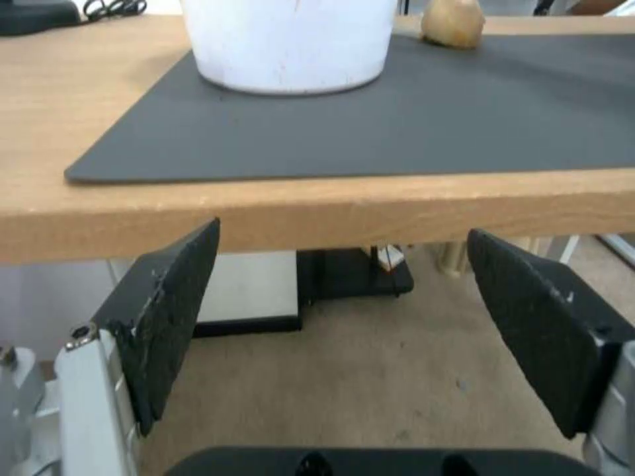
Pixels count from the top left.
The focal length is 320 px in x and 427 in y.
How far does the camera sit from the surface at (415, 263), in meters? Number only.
1.434
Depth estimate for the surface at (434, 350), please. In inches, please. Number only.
43.3
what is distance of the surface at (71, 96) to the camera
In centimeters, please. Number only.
28.7
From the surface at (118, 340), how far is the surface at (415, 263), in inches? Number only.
56.8
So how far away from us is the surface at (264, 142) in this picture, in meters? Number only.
0.216
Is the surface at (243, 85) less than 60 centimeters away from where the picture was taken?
Yes
